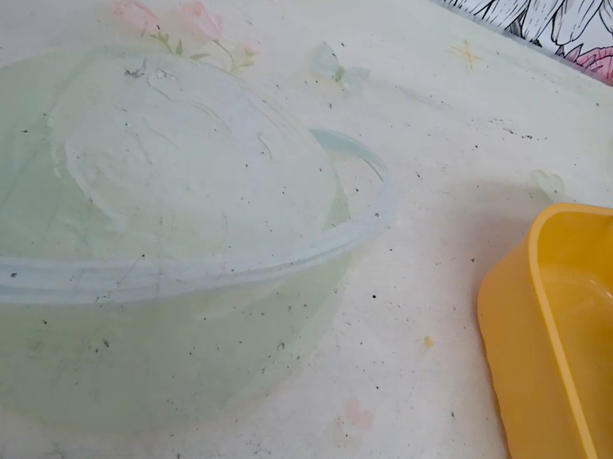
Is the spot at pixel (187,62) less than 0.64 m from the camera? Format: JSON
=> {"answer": true}
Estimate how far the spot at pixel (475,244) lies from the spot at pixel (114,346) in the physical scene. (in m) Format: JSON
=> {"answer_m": 0.214}
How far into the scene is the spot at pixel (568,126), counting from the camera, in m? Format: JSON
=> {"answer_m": 0.398}
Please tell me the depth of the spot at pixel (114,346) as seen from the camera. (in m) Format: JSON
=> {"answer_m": 0.202}
